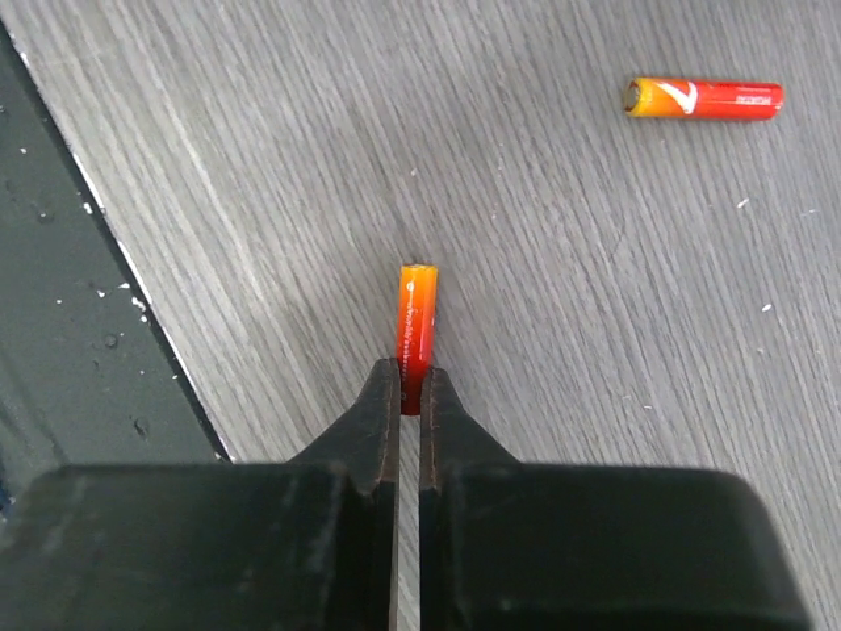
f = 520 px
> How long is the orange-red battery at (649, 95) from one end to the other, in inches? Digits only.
1.8
